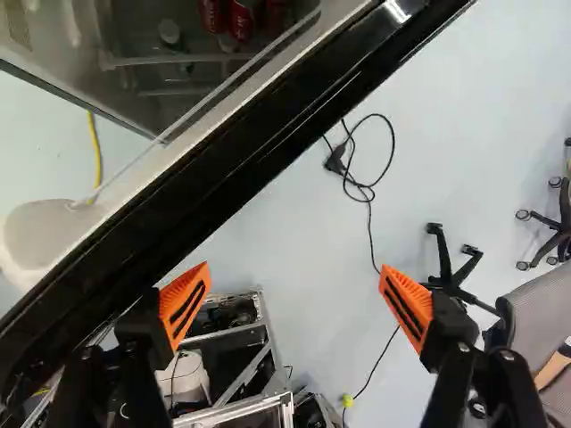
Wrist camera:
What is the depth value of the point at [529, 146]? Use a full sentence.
The image puts the point at [529, 146] at a depth of 1.317 metres.

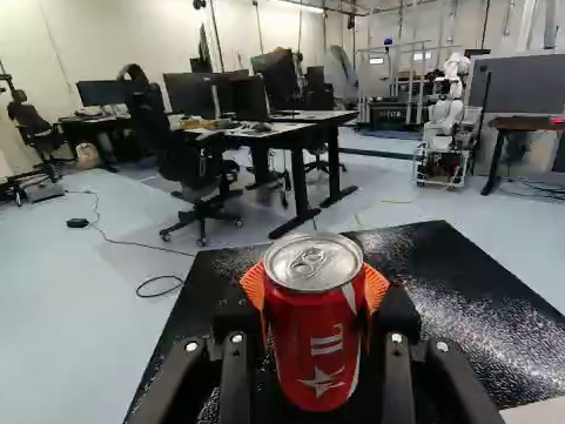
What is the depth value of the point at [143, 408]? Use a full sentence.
The image puts the point at [143, 408] at a depth of 0.101 metres.

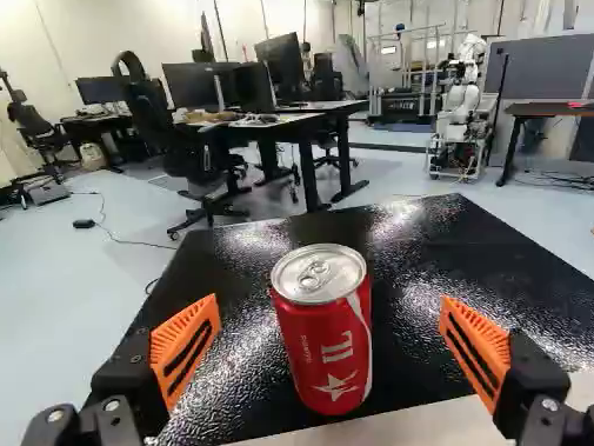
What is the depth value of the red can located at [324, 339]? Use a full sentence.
The image puts the red can located at [324, 339] at a depth of 0.148 metres.

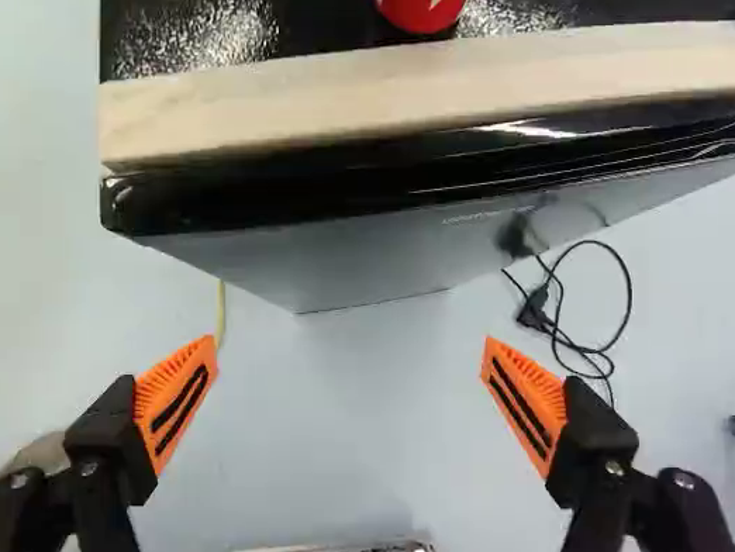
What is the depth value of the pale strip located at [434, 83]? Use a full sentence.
The image puts the pale strip located at [434, 83] at a depth of 0.203 metres.

